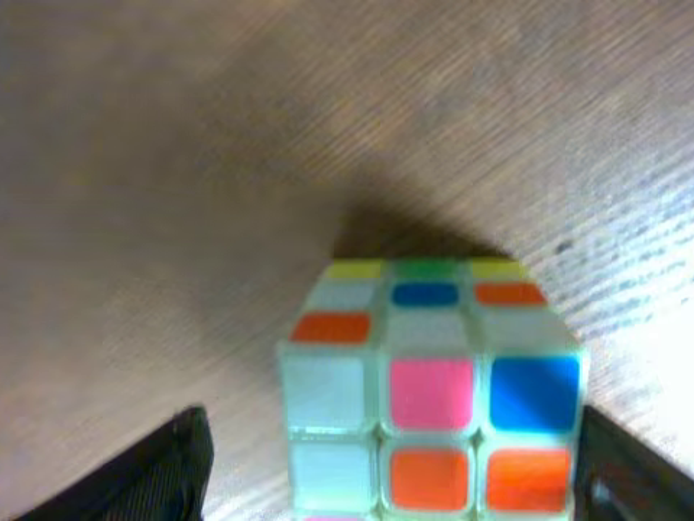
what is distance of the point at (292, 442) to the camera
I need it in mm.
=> about 90 millimeters
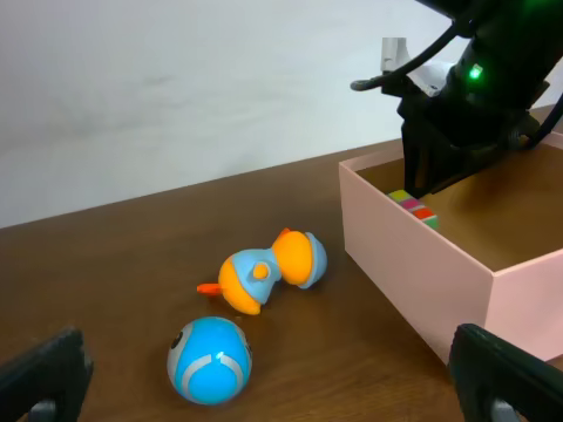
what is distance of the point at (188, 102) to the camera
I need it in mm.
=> about 563 millimeters
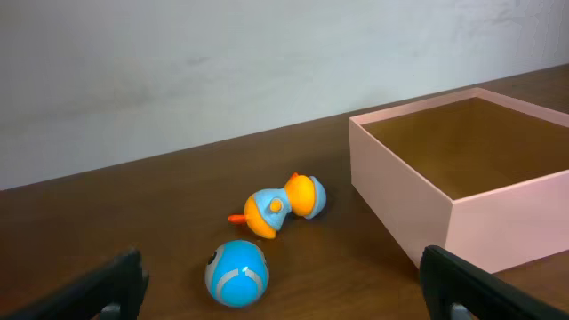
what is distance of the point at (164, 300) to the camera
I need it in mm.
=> about 297 millimeters
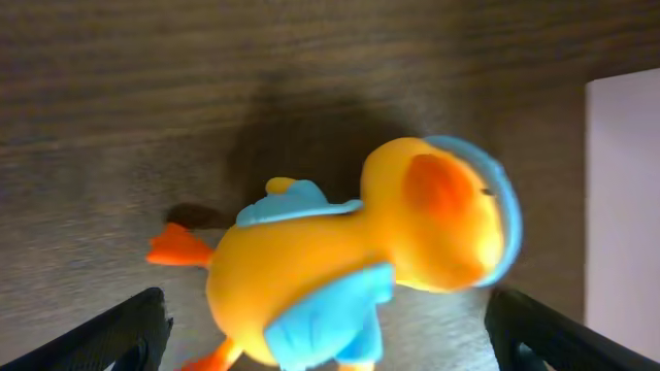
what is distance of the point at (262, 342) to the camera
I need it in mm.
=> about 90 millimeters
